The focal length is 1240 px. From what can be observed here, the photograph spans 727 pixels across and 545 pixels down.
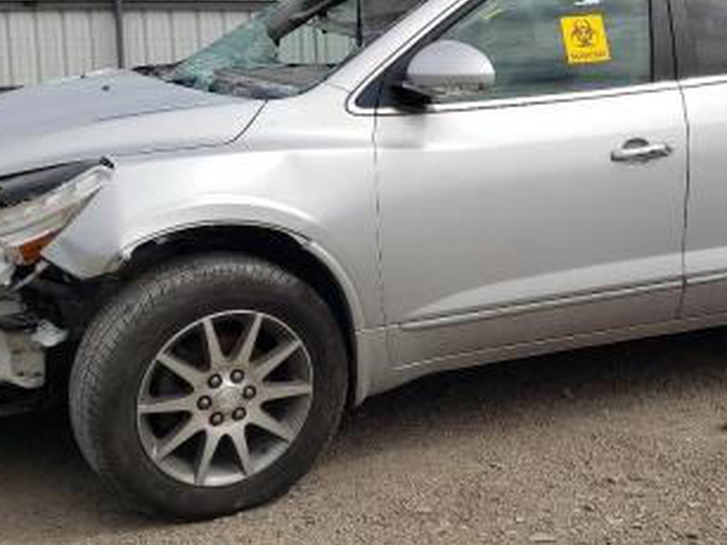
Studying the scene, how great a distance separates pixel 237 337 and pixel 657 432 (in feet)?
5.29

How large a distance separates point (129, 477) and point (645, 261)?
5.97ft

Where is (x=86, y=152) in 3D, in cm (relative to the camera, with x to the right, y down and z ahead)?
(-80, -35, 369)

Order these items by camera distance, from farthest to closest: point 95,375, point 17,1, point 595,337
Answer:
point 17,1, point 595,337, point 95,375

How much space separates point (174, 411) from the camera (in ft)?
12.0

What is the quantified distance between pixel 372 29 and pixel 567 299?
1.11m

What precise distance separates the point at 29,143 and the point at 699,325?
7.76 feet

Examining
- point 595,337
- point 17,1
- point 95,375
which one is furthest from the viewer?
point 17,1

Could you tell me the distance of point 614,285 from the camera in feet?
13.6

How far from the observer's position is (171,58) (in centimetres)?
1440

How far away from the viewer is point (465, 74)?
3.75m

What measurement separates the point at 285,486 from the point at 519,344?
0.91 metres

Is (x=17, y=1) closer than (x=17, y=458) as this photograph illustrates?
No

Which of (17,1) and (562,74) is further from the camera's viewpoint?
(17,1)

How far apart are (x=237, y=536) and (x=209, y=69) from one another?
176 cm

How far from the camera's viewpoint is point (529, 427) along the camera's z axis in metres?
4.47

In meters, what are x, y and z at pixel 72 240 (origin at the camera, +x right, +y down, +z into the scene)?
(-0.81, -0.09, 3.56)

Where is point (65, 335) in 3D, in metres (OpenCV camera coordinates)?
(-0.84, 0.18, 3.62)

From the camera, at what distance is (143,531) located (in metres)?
3.77

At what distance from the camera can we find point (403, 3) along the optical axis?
417 centimetres

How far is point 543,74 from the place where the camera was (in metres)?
4.07

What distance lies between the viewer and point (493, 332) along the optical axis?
13.4ft

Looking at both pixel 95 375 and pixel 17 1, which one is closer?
pixel 95 375
